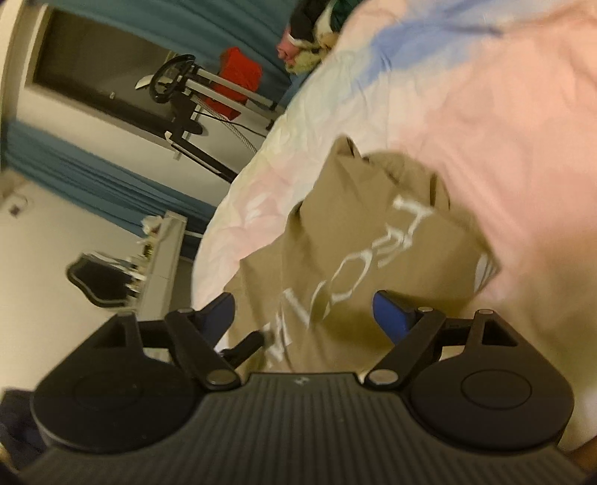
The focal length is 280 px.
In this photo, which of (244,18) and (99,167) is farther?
(99,167)

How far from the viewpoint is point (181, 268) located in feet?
6.22

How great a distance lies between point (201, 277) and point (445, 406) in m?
0.67

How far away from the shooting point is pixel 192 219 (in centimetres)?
186.9

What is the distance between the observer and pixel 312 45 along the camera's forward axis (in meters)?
0.99

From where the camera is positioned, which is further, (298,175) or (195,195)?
(195,195)

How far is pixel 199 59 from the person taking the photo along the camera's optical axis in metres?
1.19

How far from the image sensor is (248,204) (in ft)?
1.76

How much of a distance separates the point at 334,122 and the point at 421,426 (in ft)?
1.34

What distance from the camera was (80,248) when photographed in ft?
4.74

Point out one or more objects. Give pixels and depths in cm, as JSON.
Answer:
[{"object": "white shelf", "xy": [164, 261], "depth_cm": 145.4}, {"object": "metal-framed machine", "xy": [194, 97], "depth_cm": 100.6}]

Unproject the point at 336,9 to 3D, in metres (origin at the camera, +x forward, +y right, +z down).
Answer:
(0.815, 0.130, -0.866)

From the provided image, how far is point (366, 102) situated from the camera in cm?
34.2

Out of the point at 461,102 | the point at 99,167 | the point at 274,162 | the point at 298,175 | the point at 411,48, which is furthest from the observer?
the point at 99,167

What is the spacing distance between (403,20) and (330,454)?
0.50 m

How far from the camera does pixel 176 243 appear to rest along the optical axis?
159.6 cm

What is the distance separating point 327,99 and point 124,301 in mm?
1639

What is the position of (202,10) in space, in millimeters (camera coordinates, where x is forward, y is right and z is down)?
(1036, -526, -1165)
